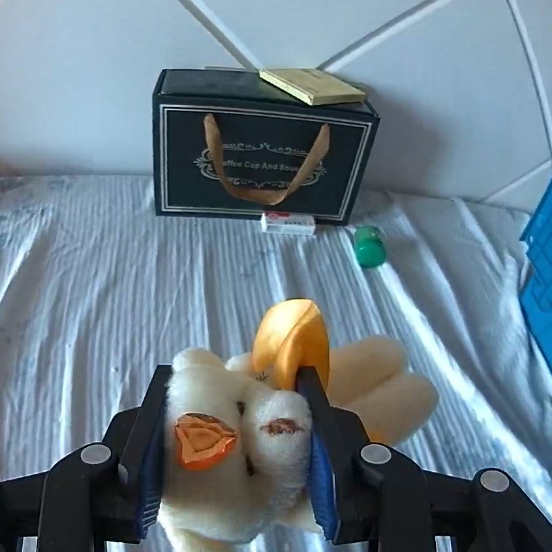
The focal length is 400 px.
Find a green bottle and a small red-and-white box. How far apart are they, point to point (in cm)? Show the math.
Green bottle: at (370, 246), depth ≈ 50.8 cm
Small red-and-white box: at (290, 222), depth ≈ 55.0 cm
Offset in the image plane ≈ 10.7 cm
Depth offset = 55.0 - 50.8 = 4.2 cm
Distance = sqrt(offset in the image plane^2 + depth offset^2) = sqrt(10.7^2 + 4.2^2) = 11.5 cm
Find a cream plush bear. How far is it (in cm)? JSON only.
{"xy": [246, 474], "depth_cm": 9.0}
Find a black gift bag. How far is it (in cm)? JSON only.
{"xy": [263, 147], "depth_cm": 48.6}
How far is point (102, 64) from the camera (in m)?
0.506
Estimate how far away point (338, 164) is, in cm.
50.6
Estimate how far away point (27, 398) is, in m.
0.350
